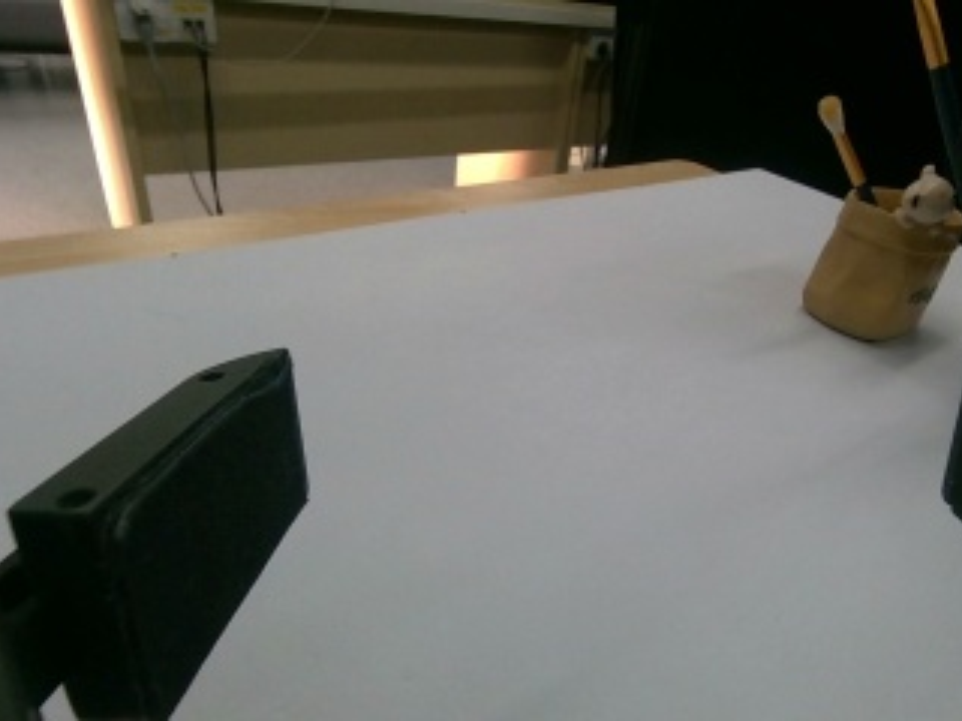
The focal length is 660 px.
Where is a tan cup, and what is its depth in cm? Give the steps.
Pixel: (885, 259)
Endpoints: (830, 239), (933, 288)
Size in pixels = √((933 - 830)² + (288 - 239)²) = 114 px
Real size ≈ 6.7 cm
Distance from the camera = focal length · real size / size in pixels = 660 · 6.7 / 114 = 38.8 cm
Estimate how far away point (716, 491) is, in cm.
26.9
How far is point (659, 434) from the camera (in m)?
0.298
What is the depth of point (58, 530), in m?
0.055
